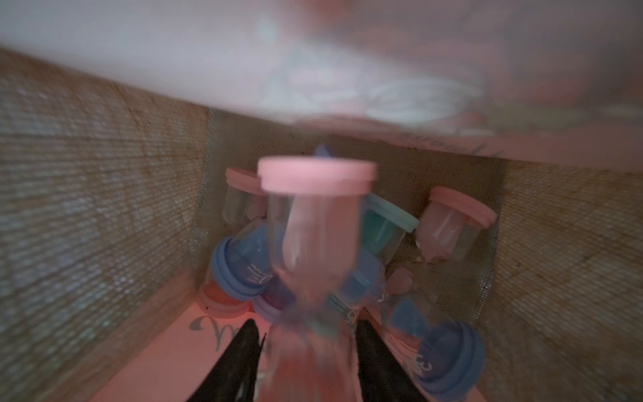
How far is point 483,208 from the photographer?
151 millimetres

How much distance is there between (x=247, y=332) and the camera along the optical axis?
85mm

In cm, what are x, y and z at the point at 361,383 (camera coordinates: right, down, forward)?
(1.9, 6.3, 8.3)

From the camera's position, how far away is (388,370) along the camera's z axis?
0.212 feet

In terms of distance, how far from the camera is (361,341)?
0.263 ft

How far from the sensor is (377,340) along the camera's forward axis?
0.078 m

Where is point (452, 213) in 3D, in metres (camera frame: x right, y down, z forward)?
(0.098, 0.008, 0.157)

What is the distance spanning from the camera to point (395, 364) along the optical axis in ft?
0.221

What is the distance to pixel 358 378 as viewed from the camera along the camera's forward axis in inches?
3.32

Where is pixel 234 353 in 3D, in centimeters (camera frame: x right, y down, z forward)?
(-2.5, 4.6, 7.4)

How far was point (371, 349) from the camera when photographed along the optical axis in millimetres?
73

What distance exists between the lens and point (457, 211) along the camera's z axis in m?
0.155
